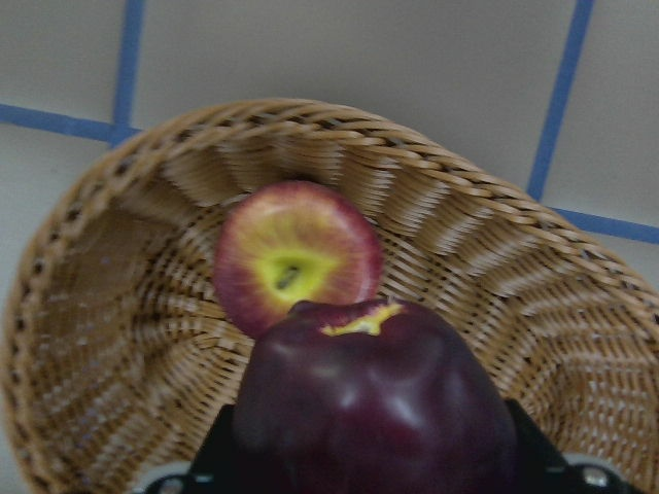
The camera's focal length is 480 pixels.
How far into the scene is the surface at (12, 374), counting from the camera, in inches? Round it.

8

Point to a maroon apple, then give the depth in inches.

(377, 412), 5 inches

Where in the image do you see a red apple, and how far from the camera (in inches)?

(296, 257), 8 inches

